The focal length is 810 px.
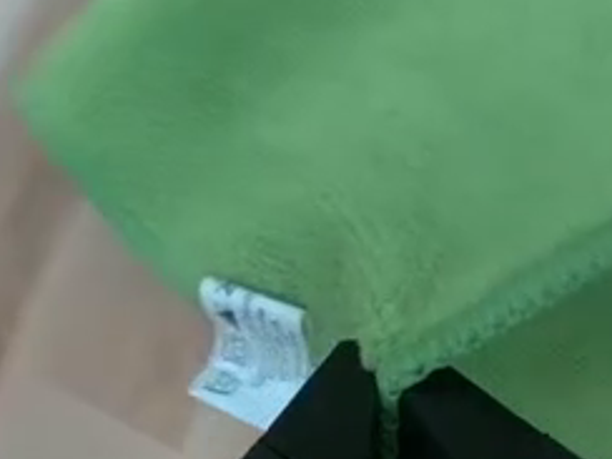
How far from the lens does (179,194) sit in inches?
6.60

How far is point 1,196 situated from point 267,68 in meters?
0.066

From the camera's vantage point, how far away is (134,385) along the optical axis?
6.72 inches

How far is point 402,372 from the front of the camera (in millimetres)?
92

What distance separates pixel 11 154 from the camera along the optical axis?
0.587ft

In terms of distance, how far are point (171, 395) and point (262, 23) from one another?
7.9 cm

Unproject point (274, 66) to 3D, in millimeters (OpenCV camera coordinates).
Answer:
(-6, -33, 166)

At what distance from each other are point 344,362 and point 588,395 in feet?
0.246

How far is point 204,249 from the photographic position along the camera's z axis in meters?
0.164

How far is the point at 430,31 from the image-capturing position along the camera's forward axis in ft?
0.527

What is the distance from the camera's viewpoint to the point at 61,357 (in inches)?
6.84

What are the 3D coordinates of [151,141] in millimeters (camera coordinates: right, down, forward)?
(-32, -18, 169)

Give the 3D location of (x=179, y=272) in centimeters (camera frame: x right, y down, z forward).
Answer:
(-2.6, 0.9, 16.6)

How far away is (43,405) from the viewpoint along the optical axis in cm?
17.3

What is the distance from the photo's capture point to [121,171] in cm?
17.0

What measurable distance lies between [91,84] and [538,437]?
0.419 feet

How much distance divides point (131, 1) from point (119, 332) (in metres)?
0.070
